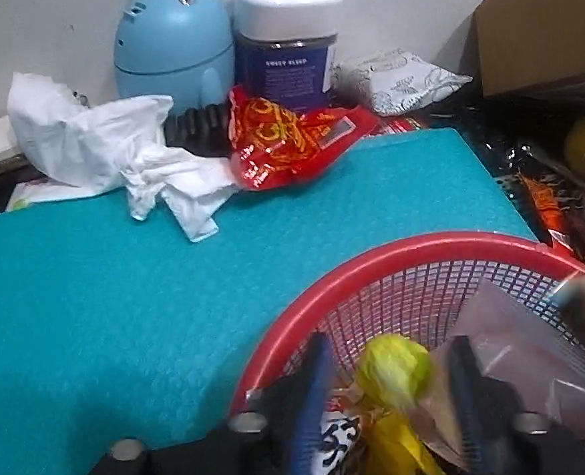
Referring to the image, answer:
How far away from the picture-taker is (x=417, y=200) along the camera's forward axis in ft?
0.79

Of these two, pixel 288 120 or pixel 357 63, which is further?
pixel 357 63

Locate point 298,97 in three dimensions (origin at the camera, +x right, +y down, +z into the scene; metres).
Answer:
(0.001, -0.095, 0.270)

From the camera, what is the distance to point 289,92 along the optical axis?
26.5cm

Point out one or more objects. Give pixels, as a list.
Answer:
- yellow-green foil-wrapped lollipop (392, 367)
- red mesh plastic basket (407, 256)

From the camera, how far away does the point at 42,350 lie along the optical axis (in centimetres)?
18.1

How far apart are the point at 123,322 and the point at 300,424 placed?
0.14 m

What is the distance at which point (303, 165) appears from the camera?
22.3cm

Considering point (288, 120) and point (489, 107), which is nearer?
point (288, 120)

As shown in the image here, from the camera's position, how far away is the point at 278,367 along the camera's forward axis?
0.13 m

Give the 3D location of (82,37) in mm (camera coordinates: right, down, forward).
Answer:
(-169, -147, 257)

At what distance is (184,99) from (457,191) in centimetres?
18.2

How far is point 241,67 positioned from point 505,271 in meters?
0.21

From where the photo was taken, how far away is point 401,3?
288 millimetres

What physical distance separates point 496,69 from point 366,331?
0.26 m

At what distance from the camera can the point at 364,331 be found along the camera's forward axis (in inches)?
6.21

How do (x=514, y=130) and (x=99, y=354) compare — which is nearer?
(x=99, y=354)

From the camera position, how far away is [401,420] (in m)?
0.12
